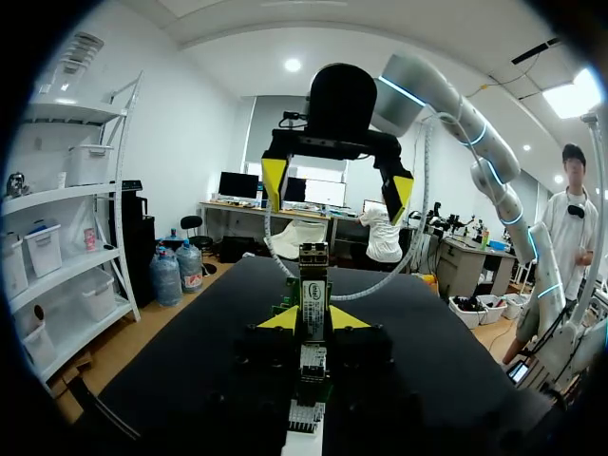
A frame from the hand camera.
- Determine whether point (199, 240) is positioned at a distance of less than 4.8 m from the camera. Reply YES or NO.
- YES
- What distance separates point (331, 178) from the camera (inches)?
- Somewhere near 116.3 in.
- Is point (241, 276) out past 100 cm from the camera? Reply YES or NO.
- NO
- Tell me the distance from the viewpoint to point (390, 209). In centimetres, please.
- 15.9 cm from the camera.
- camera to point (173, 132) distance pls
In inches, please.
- Around 62.2 in.
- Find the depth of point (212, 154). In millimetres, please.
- Somewhere near 2485 mm.
